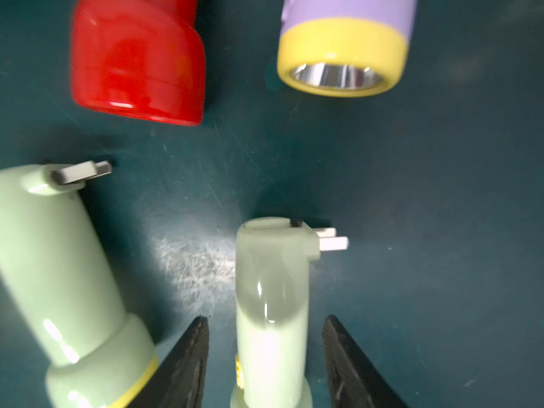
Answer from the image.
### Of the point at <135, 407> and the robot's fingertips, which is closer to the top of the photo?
The robot's fingertips.

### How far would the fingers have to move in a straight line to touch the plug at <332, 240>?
Roughly 5.5 centimeters.

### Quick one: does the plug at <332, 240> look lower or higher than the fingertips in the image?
Higher.

